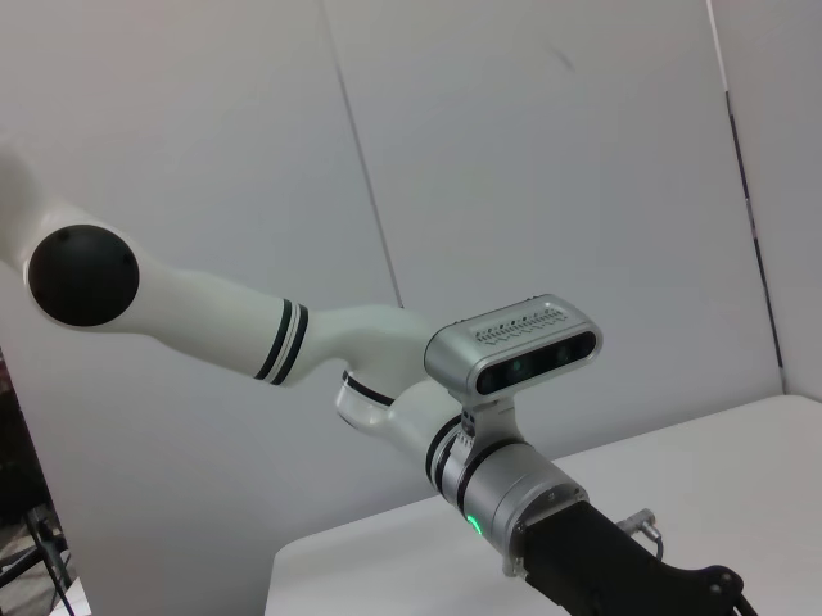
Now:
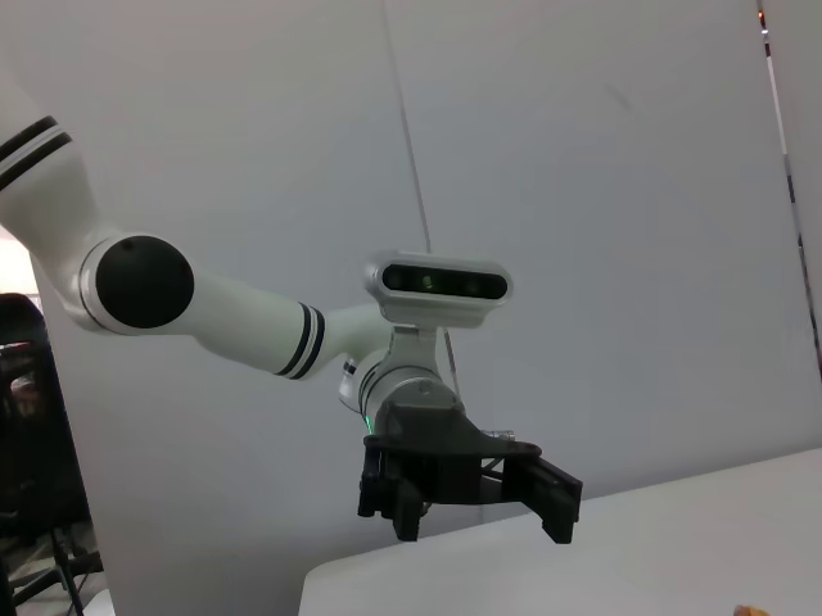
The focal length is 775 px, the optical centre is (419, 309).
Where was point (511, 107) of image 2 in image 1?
[456, 73]
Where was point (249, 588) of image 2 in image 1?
[225, 568]
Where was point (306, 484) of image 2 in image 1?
[274, 464]
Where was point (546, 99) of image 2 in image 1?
[491, 63]
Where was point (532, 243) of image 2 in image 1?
[485, 211]
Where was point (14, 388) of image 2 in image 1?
out of view
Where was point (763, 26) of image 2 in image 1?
out of view
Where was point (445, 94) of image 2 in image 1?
[388, 63]
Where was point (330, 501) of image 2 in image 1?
[300, 478]
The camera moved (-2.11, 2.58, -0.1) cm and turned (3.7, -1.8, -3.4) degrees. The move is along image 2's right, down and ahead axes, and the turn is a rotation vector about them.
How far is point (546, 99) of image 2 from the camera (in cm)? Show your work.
In image 1: (491, 63)
Lens distortion: small
With the camera's turn undone = (491, 63) rotated by (-3.7, 1.8, 3.4) degrees = (527, 122)
Shift in y = 122 − 99 = 23 px
Pixels from centre = 122 − 309 = -187 px
Depth = (focal length × move down − pixels from centre × move ahead) / shift = (775 × 2.58 − (-187) × (-0.1)) / 23 = (1999.5 − 18.7) / 23 = 1980.8 / 23 = 86.1 cm
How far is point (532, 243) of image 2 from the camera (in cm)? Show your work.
In image 1: (485, 211)
Lens distortion: small
With the camera's turn undone = (485, 211) rotated by (-3.7, 1.8, 3.4) degrees = (513, 266)
Shift in y = 266 − 243 = 23 px
Pixels from centre = 266 − 309 = -43 px
Depth = (focal length × move down − pixels from centre × move ahead) / shift = (775 × 2.58 − (-43) × (-0.1)) / 23 = (1999.5 − 4.3) / 23 = 1995.2 / 23 = 86.7 cm
